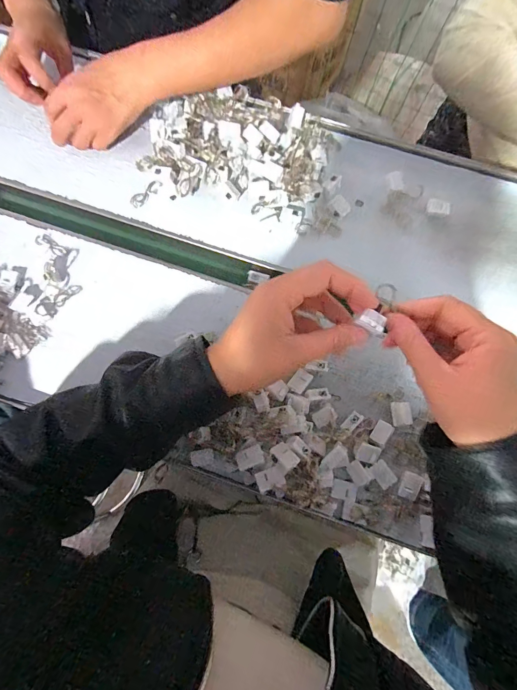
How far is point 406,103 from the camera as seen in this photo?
1.288 m

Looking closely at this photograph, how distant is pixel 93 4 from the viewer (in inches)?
18.28

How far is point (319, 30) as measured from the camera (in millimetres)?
402

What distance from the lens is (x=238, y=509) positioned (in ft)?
1.633

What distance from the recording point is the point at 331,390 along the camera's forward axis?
416 mm

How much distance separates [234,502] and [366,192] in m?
0.466

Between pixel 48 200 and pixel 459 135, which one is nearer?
pixel 48 200

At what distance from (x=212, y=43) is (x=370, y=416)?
0.479 metres

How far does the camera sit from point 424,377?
0.258 metres

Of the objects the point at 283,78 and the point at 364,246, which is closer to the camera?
the point at 364,246

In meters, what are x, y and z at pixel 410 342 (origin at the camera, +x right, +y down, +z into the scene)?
(0.113, -0.002, 0.262)

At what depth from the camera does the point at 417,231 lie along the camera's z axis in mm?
461

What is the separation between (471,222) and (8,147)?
0.635 metres

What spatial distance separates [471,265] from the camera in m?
0.455

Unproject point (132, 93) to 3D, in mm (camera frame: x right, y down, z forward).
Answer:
(-157, -313, 440)

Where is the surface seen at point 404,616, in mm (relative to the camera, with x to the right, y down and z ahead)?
(438, 816, 1061)

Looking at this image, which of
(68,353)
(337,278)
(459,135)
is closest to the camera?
(337,278)

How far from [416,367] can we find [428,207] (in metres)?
0.297

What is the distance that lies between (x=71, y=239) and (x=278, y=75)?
111.4 centimetres

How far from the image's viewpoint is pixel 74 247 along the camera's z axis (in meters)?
0.457

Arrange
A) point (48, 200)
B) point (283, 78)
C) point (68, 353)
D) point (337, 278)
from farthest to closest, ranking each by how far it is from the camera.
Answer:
1. point (283, 78)
2. point (48, 200)
3. point (68, 353)
4. point (337, 278)

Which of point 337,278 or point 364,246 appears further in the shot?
point 364,246

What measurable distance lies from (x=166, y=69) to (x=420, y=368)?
46.1cm
